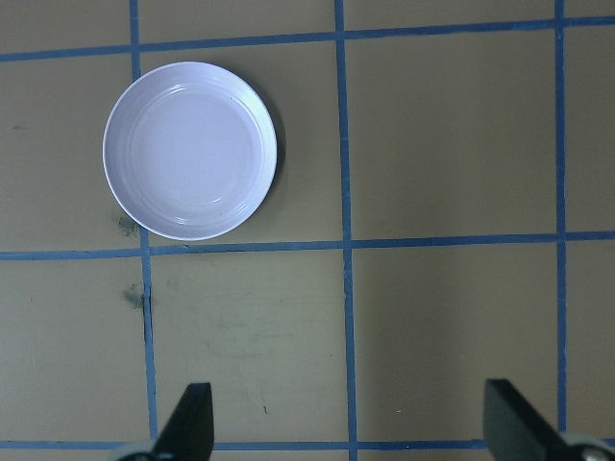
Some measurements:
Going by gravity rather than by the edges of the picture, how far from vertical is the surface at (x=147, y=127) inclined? roughly 78 deg
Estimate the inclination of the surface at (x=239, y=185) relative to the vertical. roughly 81 deg
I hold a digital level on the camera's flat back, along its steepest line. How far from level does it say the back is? roughly 5 deg
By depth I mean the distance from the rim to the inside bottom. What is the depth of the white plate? roughly 2 cm
